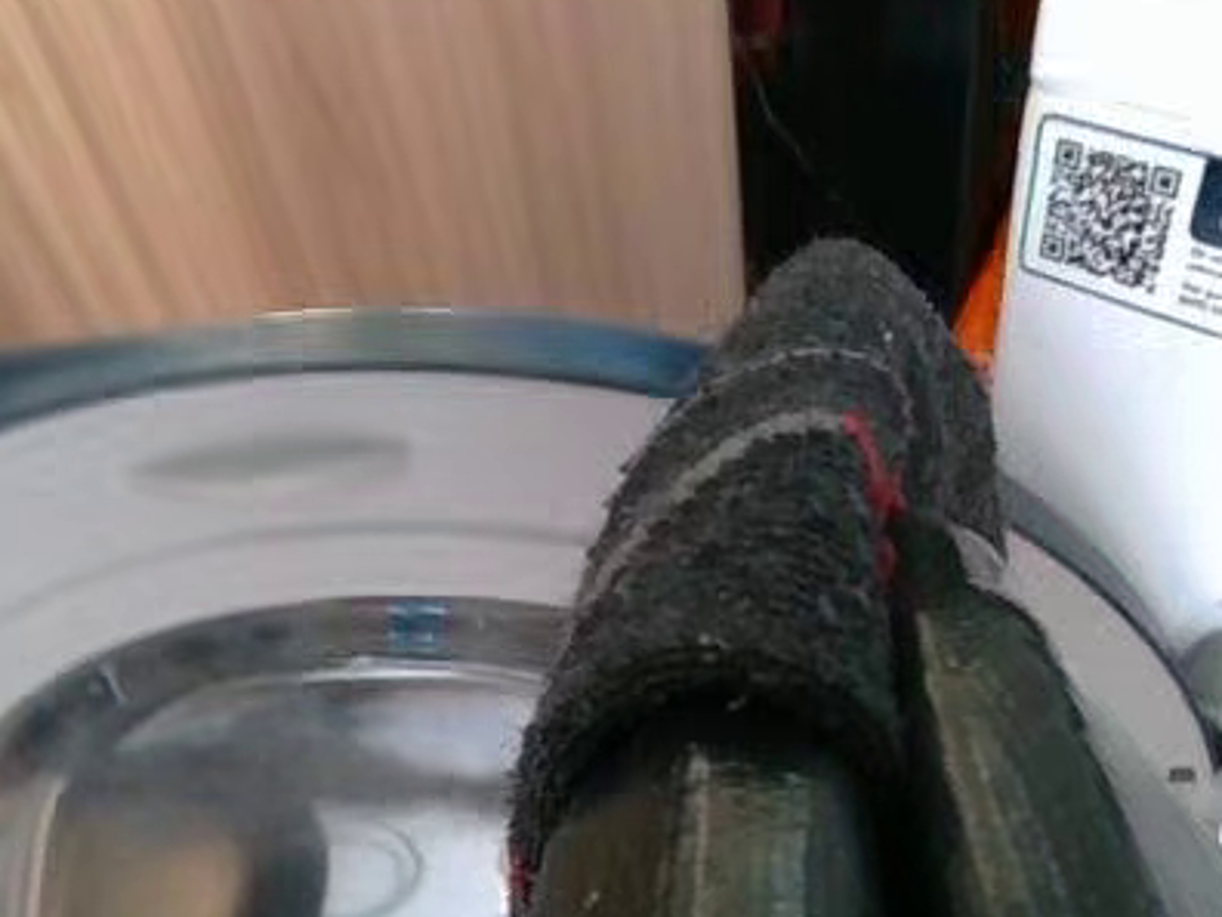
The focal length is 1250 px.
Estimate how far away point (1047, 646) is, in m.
0.071
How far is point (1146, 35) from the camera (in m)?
0.254
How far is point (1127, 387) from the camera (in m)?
0.301
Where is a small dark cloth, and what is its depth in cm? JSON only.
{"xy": [782, 622], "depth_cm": 6.1}
